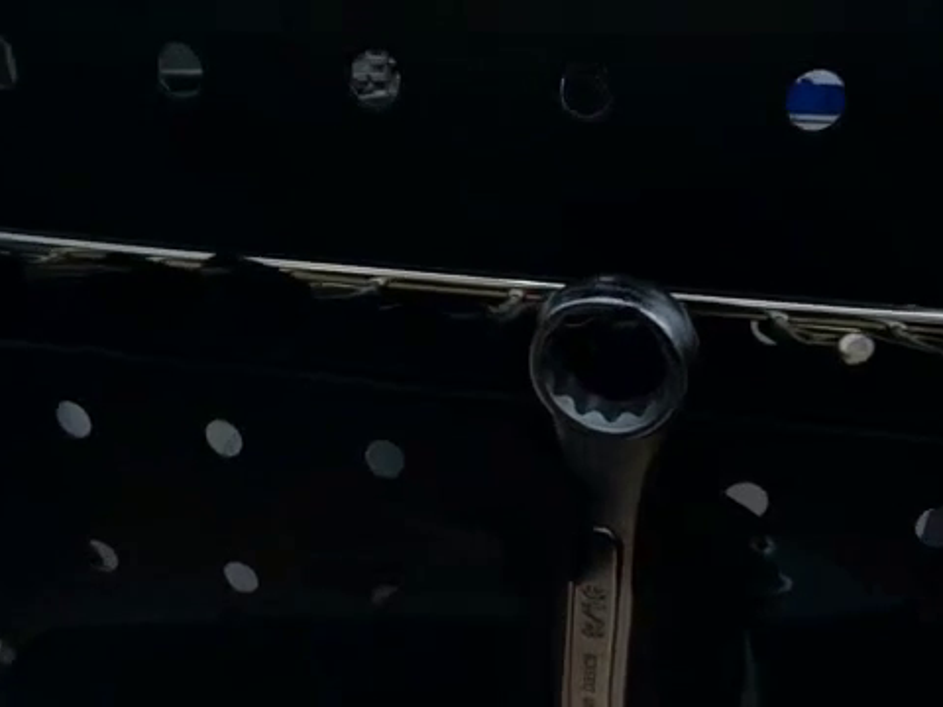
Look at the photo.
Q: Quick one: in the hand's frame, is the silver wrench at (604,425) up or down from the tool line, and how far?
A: In the wrist camera image, the vertical offset of the silver wrench at (604,425) from the gripper's pointing line is 0.5 in up.
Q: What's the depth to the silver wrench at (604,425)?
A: The range from the camera to the silver wrench at (604,425) is 3.7 in.
